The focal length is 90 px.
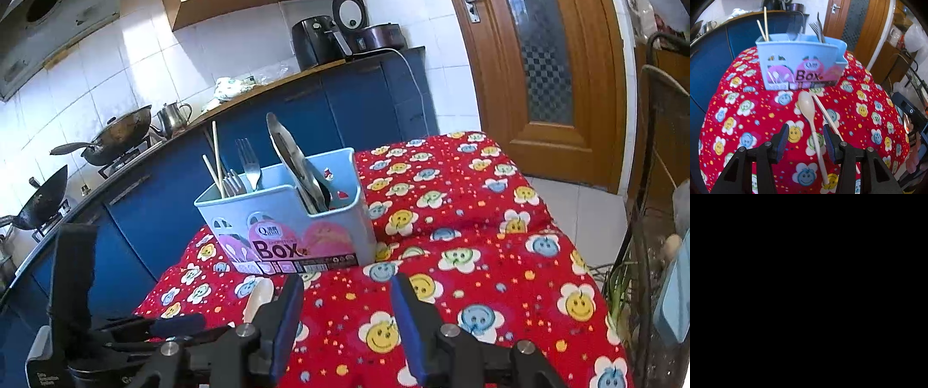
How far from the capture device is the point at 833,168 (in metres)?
0.113

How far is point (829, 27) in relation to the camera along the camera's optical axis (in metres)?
0.993

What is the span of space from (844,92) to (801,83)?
0.109 metres

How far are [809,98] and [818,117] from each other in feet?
0.131

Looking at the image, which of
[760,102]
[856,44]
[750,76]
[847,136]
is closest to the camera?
[847,136]

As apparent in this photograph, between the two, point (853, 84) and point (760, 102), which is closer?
point (760, 102)

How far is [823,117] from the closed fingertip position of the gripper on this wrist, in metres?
0.050

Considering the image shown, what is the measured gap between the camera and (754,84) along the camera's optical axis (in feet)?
0.723

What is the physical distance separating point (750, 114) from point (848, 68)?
1.102ft

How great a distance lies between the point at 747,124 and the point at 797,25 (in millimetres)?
217

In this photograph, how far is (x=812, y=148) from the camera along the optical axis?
13.3 centimetres

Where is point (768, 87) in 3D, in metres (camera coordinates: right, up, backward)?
(-0.087, 0.033, -0.193)

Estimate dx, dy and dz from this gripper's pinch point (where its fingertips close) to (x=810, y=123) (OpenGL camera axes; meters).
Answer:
(0.006, 0.000, -0.015)

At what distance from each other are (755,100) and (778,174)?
15.0 centimetres

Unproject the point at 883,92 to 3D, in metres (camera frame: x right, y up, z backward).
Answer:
(0.279, 0.034, -0.248)

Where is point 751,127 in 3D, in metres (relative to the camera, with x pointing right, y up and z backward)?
(-0.099, -0.045, -0.140)

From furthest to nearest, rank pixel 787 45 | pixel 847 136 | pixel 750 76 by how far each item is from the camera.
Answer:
pixel 750 76, pixel 847 136, pixel 787 45

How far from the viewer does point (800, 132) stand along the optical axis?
14.8cm

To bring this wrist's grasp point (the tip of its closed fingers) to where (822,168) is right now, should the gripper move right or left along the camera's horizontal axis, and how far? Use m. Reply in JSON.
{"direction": "right", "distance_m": 0.023}

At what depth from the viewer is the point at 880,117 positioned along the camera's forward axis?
0.180 m

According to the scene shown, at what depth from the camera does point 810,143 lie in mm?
138

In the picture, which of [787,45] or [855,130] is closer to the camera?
[787,45]

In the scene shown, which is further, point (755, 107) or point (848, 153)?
point (755, 107)

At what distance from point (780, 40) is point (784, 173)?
0.246 m

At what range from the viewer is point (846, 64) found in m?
0.184

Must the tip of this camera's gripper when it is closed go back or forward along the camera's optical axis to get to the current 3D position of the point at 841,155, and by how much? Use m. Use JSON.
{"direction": "back", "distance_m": 0.066}

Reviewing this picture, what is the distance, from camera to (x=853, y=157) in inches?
2.23
